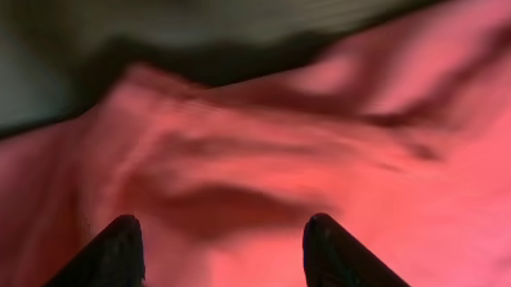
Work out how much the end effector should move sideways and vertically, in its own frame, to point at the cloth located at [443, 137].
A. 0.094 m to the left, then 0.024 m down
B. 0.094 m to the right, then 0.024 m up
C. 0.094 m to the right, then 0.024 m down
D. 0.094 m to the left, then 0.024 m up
C
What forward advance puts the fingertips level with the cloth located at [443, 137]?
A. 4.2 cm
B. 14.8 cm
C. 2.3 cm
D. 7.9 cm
D
